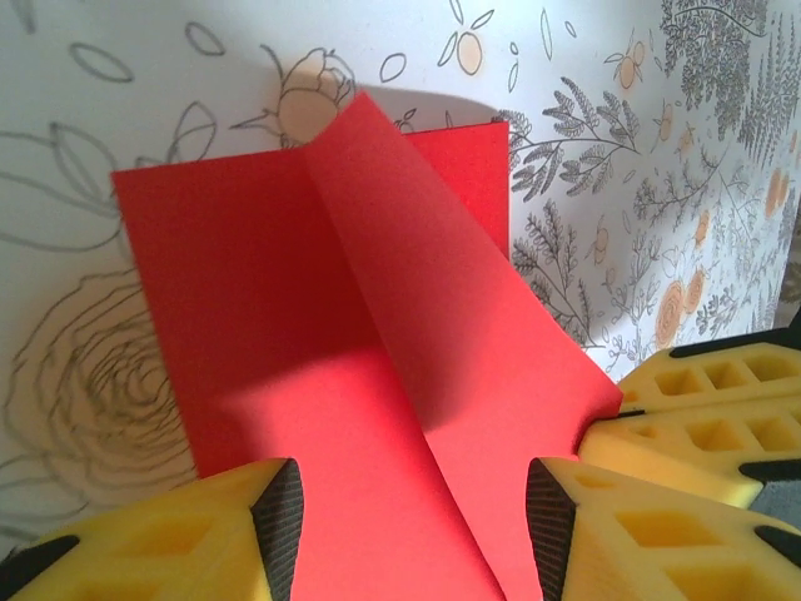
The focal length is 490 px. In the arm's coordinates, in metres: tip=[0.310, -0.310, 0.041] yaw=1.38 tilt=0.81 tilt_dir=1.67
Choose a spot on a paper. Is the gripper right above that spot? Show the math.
Paper: pixel (279, 366)
Where the gripper would land: (342, 439)
Gap right in the picture ≈ -0.013 m
Gap up in the picture ≈ 0.021 m
Picture right, in the arm's axes = (cos(yaw), sin(yaw)) = (cos(1.38), sin(1.38)) = (0.190, 0.982)
Picture up, in the arm's axes = (-sin(yaw), cos(yaw)) = (-0.982, 0.190)
Move = gap right * picture right + gap up * picture up = -0.013 * (0.190, 0.982) + 0.021 * (-0.982, 0.190) = (-0.023, -0.009) m
Target = tip + move = (0.310, -0.310) + (-0.023, -0.009) = (0.287, -0.319) m
Length of the move = sqrt((-0.023)^2 + (-0.009)^2) = 0.025 m
Lined up (within 0.02 m)? 0.025 >= 0.02, so no
